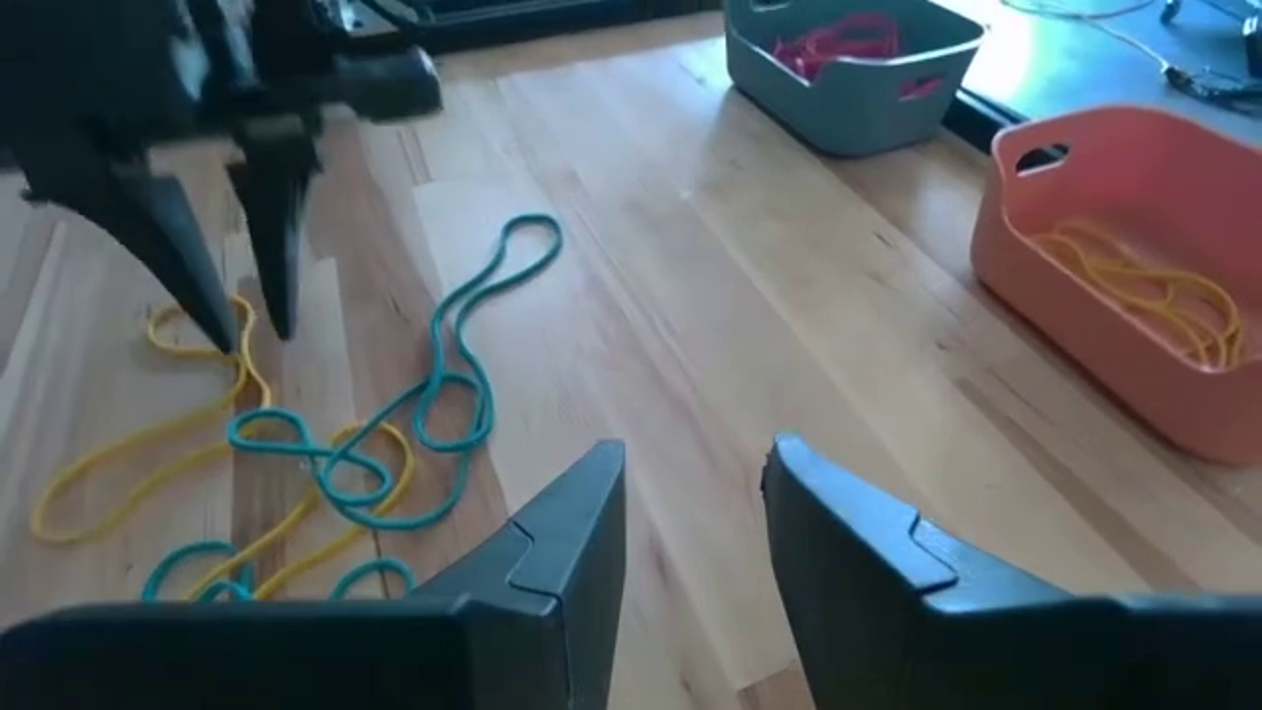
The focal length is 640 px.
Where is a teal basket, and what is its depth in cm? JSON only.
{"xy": [852, 111], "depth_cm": 34.3}
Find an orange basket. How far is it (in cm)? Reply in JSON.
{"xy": [1154, 178], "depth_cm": 29.2}
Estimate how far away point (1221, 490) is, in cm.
22.0
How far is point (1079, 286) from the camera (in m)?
0.24
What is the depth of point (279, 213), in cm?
23.5
